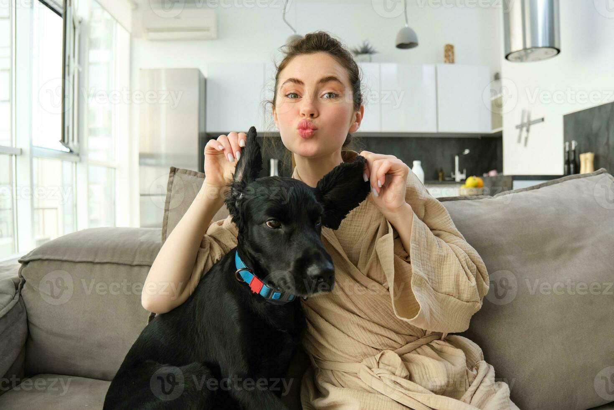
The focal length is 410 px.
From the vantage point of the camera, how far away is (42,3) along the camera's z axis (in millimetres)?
3570

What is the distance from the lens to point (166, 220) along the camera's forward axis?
4.09ft

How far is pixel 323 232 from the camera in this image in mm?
1081

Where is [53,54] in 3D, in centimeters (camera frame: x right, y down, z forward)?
(-231, -137, 371)

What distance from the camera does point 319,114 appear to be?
106 cm

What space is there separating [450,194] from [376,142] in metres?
1.25

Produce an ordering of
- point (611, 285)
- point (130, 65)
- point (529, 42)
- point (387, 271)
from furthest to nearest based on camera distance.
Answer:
1. point (130, 65)
2. point (529, 42)
3. point (611, 285)
4. point (387, 271)

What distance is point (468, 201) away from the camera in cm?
134

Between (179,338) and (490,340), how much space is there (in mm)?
811

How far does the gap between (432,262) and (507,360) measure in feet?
1.26

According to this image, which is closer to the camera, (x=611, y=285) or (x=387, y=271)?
(x=387, y=271)

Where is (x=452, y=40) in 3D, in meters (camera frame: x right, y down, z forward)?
(2.03, -2.29, 5.68)

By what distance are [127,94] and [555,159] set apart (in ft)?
16.5

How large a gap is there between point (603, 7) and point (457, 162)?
8.78ft

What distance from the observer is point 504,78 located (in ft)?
15.3

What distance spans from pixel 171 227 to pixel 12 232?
255 cm

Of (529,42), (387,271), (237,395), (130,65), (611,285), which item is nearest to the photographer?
(237,395)

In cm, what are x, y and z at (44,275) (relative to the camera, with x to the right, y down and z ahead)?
(-80, 21, 123)

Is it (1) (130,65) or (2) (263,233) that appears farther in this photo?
(1) (130,65)

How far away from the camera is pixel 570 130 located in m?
3.56

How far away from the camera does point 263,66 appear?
5137 mm

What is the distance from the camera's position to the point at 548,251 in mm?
1198

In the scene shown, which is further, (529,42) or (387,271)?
(529,42)
